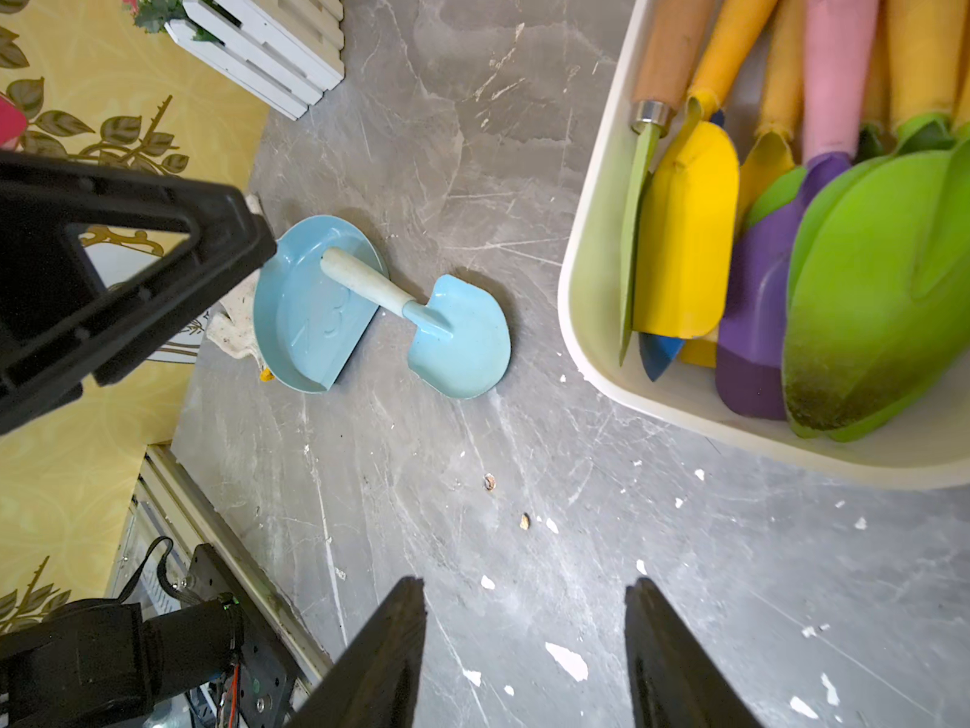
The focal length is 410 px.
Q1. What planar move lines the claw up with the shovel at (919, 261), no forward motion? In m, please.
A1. right: 0.137 m and up: 0.055 m

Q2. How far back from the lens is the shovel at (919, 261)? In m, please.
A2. 0.140 m

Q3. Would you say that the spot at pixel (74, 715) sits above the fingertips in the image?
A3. no

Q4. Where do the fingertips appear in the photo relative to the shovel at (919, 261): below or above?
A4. below

